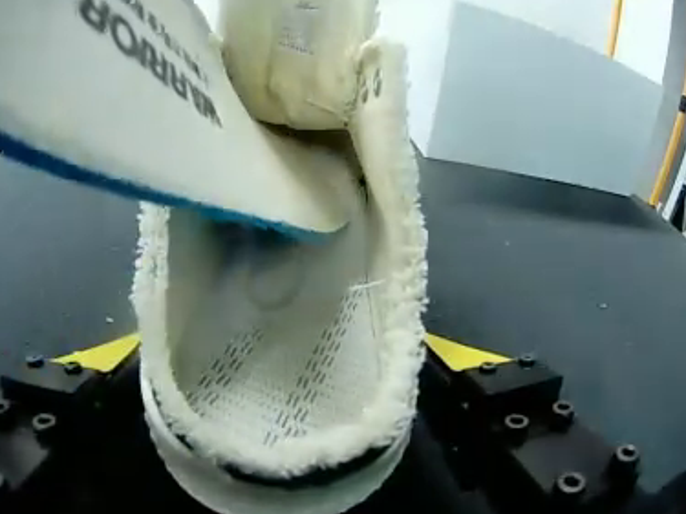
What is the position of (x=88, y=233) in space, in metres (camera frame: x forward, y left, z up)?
(0.163, 0.126, 0.009)

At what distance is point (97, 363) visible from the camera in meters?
0.080

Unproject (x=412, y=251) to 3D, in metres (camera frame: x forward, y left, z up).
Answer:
(0.095, -0.017, 0.001)

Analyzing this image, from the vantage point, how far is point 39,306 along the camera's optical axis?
11.9 centimetres

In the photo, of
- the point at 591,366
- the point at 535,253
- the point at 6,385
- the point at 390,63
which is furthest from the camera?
the point at 535,253

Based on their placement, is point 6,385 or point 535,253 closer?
point 6,385

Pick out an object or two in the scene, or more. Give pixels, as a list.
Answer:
- insole [35, 8]

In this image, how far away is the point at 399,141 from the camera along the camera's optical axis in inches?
4.34

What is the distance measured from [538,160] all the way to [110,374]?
378 mm

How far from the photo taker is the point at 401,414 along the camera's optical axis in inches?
2.78

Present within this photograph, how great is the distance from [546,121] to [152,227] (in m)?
0.352

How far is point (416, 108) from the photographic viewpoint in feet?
1.156

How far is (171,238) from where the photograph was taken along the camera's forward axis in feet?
0.284

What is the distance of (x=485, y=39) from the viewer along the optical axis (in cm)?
26.7

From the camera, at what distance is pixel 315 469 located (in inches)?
2.49

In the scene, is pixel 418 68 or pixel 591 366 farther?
pixel 418 68

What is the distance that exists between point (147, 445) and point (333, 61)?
0.173 metres

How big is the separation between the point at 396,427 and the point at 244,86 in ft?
0.536
